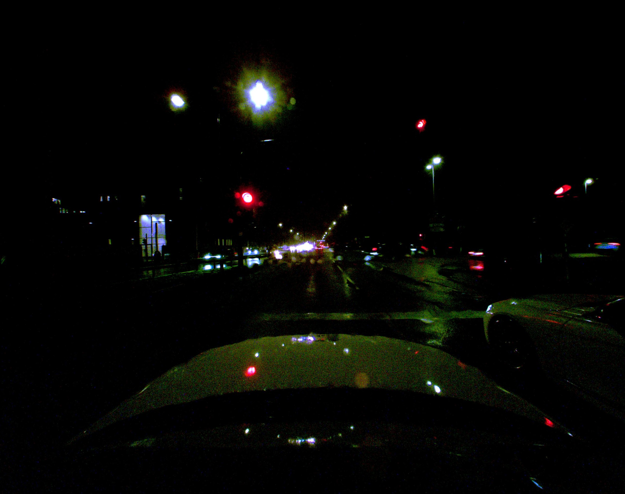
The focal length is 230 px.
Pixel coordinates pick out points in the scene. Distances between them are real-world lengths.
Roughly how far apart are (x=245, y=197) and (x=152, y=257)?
26.2 meters

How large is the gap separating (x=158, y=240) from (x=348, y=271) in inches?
1019

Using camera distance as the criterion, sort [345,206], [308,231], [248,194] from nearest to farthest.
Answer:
[248,194] → [308,231] → [345,206]

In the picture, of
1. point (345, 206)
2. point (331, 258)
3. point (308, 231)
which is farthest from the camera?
point (345, 206)

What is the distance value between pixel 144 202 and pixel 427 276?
49.7 m

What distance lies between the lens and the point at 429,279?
9.95 m

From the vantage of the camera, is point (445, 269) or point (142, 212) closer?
point (445, 269)

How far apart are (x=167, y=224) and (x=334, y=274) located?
136 feet

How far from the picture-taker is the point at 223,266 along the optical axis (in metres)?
13.4

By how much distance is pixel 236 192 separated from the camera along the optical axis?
8813 mm

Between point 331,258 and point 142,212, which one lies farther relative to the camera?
point 142,212

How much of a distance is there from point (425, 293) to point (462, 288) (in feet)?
6.08

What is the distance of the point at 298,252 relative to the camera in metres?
42.3

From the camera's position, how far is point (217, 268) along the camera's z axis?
13.9m

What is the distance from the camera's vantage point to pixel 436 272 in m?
12.6

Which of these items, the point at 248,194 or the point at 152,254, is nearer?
the point at 248,194

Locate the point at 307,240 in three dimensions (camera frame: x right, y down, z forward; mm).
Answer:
(-1741, -901, 42353)

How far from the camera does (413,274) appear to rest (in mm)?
11618

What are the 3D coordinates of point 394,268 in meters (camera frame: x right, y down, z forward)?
(4.95, 1.42, 14.87)

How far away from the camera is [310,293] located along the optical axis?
7.75m

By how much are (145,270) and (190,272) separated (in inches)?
79.6

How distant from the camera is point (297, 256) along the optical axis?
4227 cm

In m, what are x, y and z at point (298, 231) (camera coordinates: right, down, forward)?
(-3.35, -2.46, 42.28)
